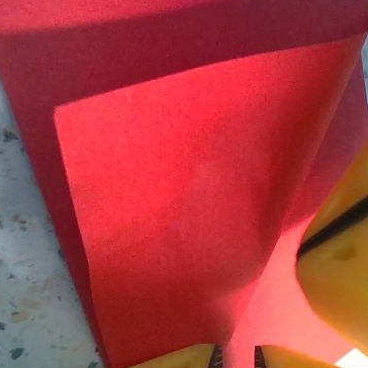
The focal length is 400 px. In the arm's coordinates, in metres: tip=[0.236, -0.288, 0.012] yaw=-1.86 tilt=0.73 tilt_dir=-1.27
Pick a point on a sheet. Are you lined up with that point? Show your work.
Sheet: at (182, 179)
Spot straight below the gripper: (228, 357)
Offset right in the image ≈ -0.016 m
Offset up in the image ≈ 0.043 m
Image right, in the arm's axes = (cos(yaw), sin(yaw)) = (cos(-1.86), sin(-1.86)) = (-0.285, -0.958)
Image up, in the arm's axes = (-sin(yaw), cos(yaw)) = (0.958, -0.285)
Move = offset right × image right + offset up × image up = -0.016 × (-0.285, -0.958) + 0.043 × (0.958, -0.285) = (0.046, 0.003) m
New position = tip + move = (0.236, -0.288) + (0.046, 0.003) = (0.282, -0.285) m
Distance to move = √(0.046² + 0.003²) = 0.046 m
Lined up (within 0.02 m)? 0.046 ≥ 0.02, so no
